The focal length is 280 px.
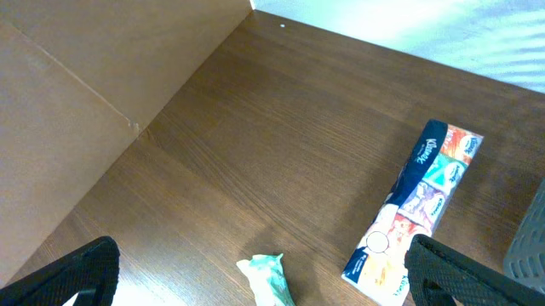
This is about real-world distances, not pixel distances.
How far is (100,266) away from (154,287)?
1.460ft

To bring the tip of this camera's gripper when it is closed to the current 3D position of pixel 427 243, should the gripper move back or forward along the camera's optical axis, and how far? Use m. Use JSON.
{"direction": "back", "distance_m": 0.019}

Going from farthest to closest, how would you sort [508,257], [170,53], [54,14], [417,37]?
[170,53], [417,37], [54,14], [508,257]

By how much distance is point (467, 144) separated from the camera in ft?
1.244

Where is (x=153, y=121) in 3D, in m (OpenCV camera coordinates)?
(-0.264, -0.071, 0.611)

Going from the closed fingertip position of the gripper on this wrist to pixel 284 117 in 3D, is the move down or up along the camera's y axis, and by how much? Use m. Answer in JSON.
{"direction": "up", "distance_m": 0.104}

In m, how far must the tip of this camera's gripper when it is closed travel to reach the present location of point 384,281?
0.298

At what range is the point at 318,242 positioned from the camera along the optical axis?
0.423 m

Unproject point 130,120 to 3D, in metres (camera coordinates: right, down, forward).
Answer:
(-0.295, -0.070, 0.571)

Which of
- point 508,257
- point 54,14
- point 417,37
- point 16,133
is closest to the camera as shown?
point 508,257

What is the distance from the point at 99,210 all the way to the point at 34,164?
136 mm

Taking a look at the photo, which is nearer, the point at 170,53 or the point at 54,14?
the point at 54,14

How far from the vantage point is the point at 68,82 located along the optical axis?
0.448 metres

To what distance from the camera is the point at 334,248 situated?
1.358 ft

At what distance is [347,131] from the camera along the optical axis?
1.626 ft

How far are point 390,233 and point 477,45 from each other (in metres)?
0.347

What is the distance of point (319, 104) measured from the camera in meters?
0.533

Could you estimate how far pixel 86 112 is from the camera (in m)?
0.493

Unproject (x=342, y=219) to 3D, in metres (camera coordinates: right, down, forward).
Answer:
(0.109, 0.103, 0.430)

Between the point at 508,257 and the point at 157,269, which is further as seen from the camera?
the point at 157,269

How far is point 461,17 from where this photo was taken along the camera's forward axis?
427 mm

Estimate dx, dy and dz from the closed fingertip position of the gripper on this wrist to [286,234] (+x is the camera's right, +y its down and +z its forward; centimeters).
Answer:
(2.3, 9.4, 34.4)

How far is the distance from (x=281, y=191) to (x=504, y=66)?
42.1cm

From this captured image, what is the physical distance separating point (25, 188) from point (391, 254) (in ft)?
1.952

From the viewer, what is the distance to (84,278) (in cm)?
6.7

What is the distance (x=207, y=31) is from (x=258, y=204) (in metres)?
0.416

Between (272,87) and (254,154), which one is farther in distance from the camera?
(272,87)
